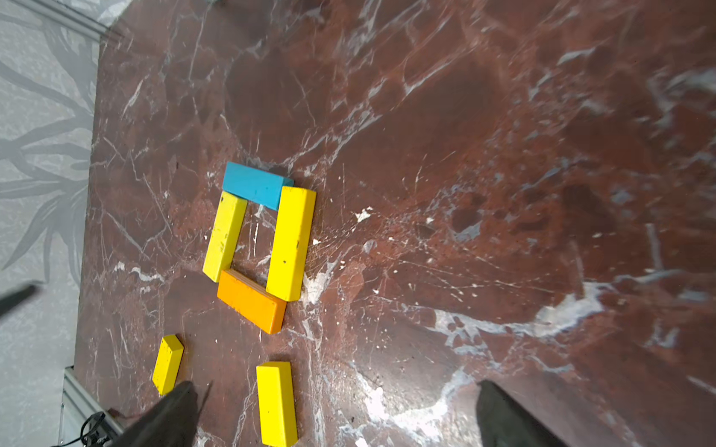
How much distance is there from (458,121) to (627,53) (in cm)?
8.0

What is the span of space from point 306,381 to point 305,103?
232 mm

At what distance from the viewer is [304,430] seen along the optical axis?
9.44 inches

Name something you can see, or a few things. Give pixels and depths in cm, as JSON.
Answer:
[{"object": "blue block", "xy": [255, 186], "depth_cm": 27.3}]

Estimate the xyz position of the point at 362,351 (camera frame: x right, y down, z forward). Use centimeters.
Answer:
(0.3, 9.0, 21.8)

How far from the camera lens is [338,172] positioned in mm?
242

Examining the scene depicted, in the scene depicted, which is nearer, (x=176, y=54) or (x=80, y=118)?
(x=176, y=54)

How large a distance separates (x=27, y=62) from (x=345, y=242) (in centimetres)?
81.1

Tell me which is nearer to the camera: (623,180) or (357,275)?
(623,180)

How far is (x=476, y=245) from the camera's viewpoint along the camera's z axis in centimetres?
18.4

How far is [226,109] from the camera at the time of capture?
0.332 meters

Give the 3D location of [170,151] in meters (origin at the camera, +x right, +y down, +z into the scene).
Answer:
(-0.273, -0.097, 0.399)

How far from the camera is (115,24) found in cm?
56.3

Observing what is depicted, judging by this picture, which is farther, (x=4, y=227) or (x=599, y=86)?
(x=4, y=227)

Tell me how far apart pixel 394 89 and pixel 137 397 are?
1.720ft

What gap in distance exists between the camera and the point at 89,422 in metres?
0.459

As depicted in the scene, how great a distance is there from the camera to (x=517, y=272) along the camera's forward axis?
0.565ft

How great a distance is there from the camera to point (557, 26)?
17.2cm
